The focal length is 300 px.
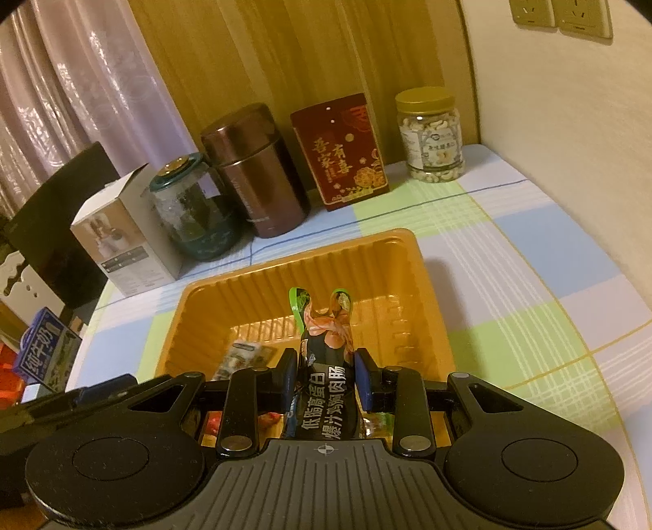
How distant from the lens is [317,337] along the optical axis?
13.8 cm

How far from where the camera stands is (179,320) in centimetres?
30.9

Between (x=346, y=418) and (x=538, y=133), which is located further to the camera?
(x=538, y=133)

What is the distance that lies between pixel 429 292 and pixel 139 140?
1.44 meters

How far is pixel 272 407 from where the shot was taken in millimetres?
92

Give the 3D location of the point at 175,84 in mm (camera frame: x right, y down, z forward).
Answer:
(-240, -314, 368)

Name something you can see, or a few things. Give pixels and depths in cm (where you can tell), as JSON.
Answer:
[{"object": "milk carton", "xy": [45, 355]}, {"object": "tray", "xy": [387, 285], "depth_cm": 31.8}]

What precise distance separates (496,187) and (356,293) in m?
0.28

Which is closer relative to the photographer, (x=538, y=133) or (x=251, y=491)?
(x=251, y=491)

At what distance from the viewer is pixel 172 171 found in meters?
0.39

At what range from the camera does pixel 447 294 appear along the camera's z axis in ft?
0.99

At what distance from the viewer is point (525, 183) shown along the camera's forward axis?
15.00 inches

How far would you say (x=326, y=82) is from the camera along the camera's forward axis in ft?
1.34

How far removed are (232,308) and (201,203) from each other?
18.3 centimetres

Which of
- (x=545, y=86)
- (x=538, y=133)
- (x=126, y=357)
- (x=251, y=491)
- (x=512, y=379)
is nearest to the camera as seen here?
(x=251, y=491)

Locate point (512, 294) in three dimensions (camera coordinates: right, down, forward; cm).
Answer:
(19.3, 1.3, 27.4)

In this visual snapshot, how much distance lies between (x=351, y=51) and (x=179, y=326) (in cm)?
46.0

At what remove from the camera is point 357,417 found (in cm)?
11.0
